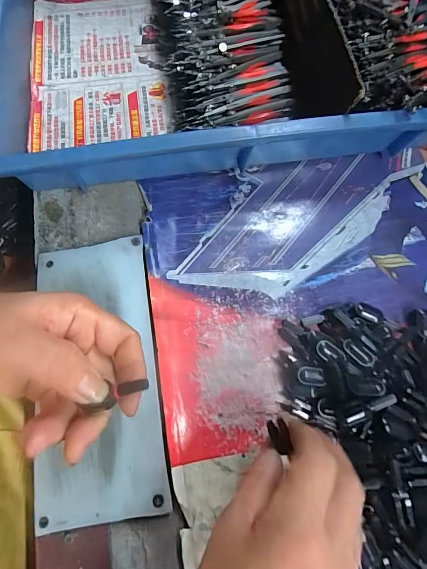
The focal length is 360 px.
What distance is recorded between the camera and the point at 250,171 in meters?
0.345

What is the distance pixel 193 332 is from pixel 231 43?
0.266 meters

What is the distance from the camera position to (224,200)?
13.22 inches

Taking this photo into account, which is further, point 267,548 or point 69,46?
point 69,46

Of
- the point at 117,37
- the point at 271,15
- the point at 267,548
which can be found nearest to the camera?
the point at 267,548

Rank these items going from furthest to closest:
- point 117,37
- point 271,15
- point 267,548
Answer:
1. point 117,37
2. point 271,15
3. point 267,548

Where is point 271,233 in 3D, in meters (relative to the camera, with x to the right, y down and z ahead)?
(0.051, -0.052, 0.336)

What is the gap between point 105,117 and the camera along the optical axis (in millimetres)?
334

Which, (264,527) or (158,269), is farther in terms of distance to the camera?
(158,269)

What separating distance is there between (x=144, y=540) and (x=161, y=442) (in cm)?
6.0

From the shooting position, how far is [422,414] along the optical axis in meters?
0.300

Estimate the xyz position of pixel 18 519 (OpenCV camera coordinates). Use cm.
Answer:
(-15.7, 17.7, 31.9)

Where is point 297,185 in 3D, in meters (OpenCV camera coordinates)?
(0.080, -0.100, 0.347)

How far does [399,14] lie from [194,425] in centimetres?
38.3

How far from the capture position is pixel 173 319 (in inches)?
12.30

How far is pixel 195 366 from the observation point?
31.1 centimetres

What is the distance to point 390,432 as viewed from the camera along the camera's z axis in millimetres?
296

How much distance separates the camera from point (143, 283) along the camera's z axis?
0.309m

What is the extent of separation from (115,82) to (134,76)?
22mm

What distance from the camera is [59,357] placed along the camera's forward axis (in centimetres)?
19.4

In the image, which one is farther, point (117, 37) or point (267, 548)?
point (117, 37)

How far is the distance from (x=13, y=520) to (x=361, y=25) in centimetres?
48.7

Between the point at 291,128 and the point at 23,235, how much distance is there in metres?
0.396
